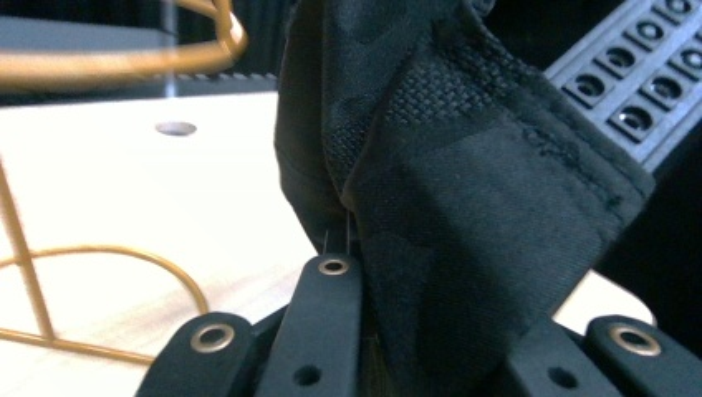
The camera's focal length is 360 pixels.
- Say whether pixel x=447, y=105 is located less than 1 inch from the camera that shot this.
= no
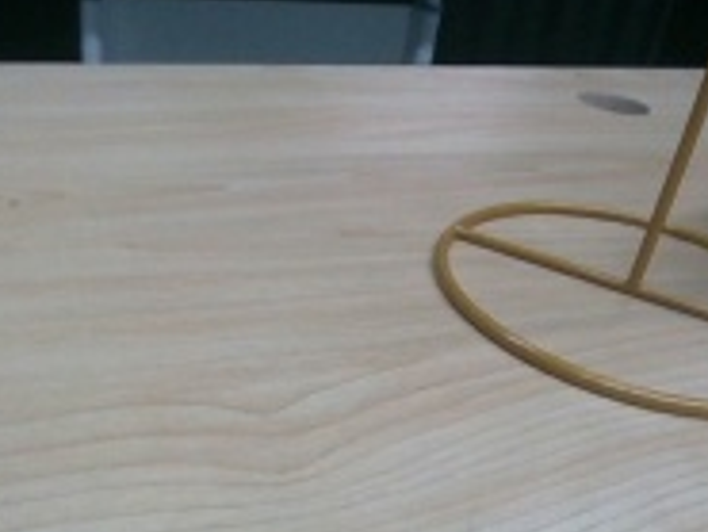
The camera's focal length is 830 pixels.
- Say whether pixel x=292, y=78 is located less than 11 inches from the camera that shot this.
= no
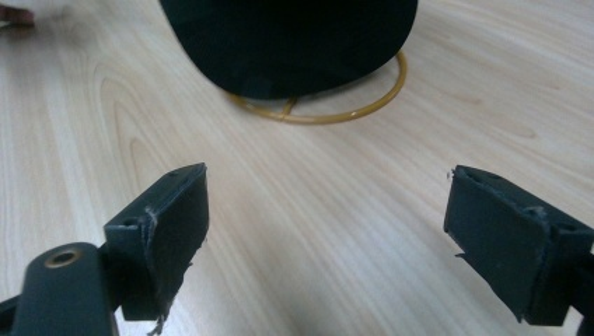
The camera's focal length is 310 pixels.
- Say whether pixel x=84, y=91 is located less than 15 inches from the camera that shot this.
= yes
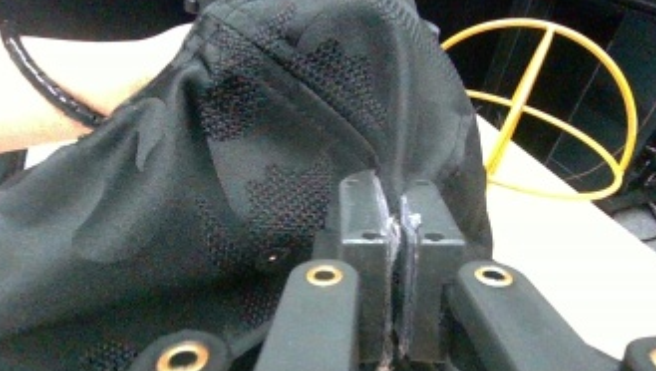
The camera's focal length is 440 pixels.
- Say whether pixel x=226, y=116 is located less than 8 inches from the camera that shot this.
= yes
